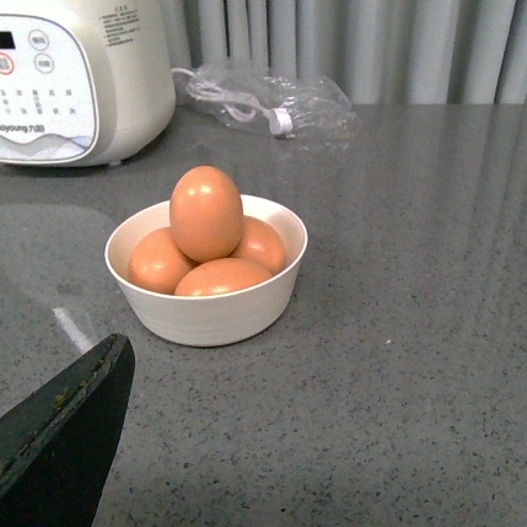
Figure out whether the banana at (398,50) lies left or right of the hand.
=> Not in frame
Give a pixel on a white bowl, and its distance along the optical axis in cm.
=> (210,317), 25.1 centimetres
